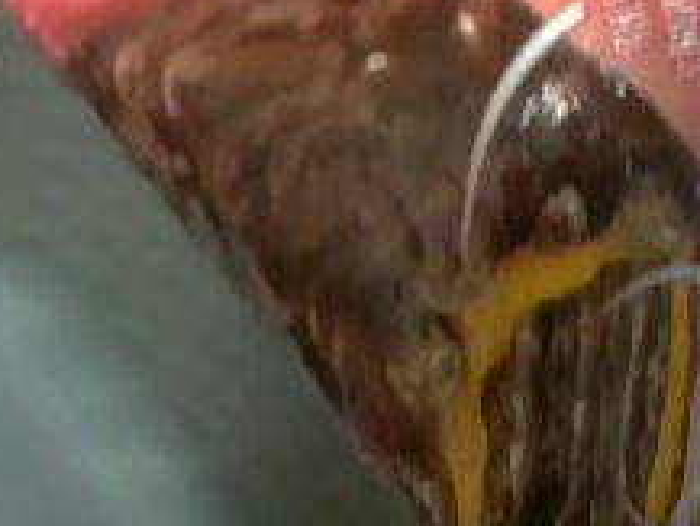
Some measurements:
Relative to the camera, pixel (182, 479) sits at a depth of 43.3 centimeters.
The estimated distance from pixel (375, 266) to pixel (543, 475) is 1.6 centimeters.
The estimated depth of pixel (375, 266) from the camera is 6.3 centimeters.
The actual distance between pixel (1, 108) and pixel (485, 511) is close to 36.7 centimeters.
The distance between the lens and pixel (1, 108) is 40.0 centimeters.
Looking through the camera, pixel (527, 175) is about 6.3 centimeters away.
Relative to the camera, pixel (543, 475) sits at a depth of 6.1 centimeters.
